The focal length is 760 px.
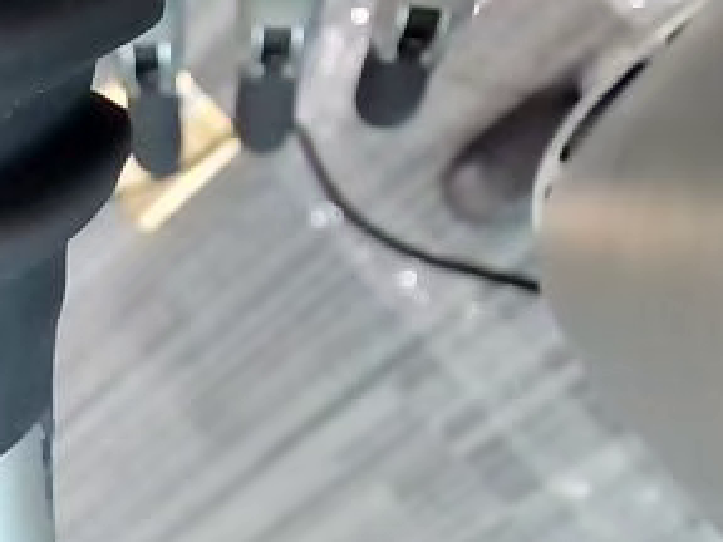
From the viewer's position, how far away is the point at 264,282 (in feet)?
1.953

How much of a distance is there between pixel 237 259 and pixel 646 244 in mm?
441

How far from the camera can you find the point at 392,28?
14.8 centimetres

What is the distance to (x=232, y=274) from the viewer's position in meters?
0.595

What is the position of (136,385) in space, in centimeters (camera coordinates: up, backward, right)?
(-9.9, -61.6, -18.7)

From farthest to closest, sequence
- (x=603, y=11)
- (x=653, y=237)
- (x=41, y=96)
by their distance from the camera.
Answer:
1. (x=603, y=11)
2. (x=653, y=237)
3. (x=41, y=96)

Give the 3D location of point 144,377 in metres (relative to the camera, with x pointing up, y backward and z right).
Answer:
(-0.092, -0.615, -0.180)

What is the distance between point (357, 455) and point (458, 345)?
11.7cm

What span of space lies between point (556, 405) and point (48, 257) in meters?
0.572

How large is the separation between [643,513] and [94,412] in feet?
1.383

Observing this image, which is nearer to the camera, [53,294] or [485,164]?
[53,294]

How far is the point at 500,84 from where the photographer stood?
1.805 ft

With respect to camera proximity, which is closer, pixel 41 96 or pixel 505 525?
pixel 41 96

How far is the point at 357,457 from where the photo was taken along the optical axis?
0.614 metres

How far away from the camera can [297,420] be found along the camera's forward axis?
0.612 m

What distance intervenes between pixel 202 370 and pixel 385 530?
0.188m

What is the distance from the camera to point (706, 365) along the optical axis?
16.4 centimetres

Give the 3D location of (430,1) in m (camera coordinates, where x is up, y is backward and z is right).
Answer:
(0.045, -0.131, 0.011)

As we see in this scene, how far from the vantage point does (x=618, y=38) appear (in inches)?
21.26

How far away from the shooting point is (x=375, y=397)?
605 mm

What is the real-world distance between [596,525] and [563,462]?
50 mm

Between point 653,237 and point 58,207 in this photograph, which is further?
point 653,237

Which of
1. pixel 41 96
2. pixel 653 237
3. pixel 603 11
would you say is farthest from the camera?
pixel 603 11
